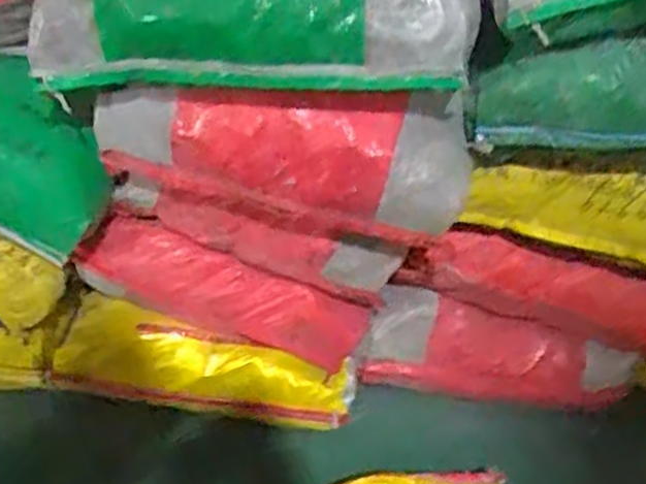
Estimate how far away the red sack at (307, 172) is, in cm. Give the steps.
Opposite edges: (101, 158), (471, 163)
Actual size: about 34.0 cm
Size in the image = sqrt((471 - 101)^2 + (163 - 158)^2) = 370 px
Focal length: about 780 px
Depth = focal length * actual size / size in the image = 780 * 34.0 / 370 = 71.7 cm
